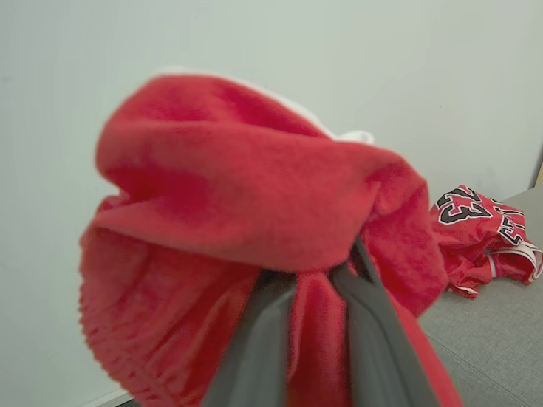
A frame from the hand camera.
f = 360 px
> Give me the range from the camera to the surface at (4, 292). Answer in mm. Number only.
495
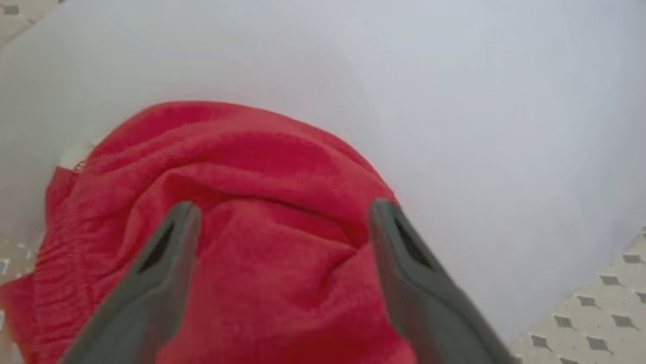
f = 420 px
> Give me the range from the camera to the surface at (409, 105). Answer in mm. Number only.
173
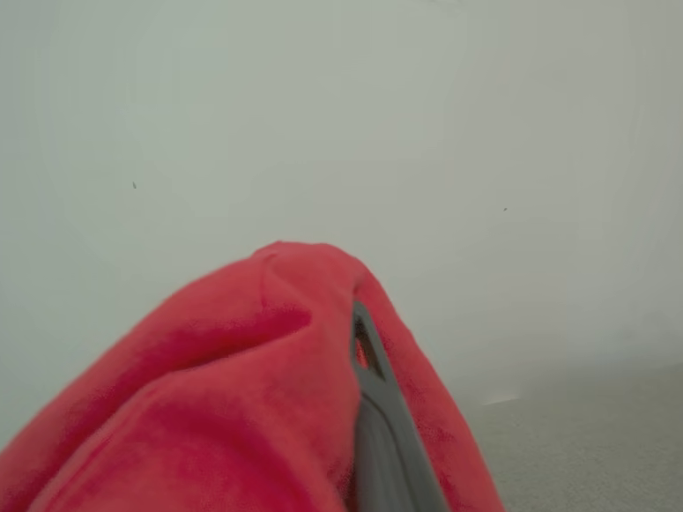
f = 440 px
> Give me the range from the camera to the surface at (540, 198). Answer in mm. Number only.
698
